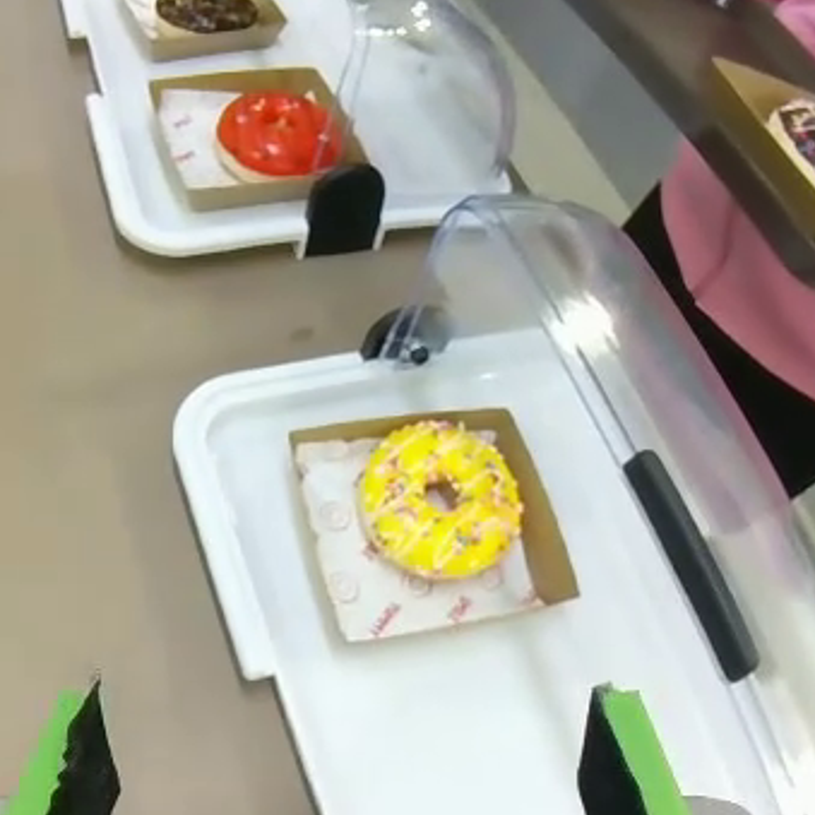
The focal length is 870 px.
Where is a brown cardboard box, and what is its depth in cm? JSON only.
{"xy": [746, 94], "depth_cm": 44.8}
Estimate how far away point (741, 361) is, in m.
0.791
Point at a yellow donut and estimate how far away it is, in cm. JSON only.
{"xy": [462, 539], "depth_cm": 47.5}
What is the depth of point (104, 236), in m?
0.584
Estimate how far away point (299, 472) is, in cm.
49.9
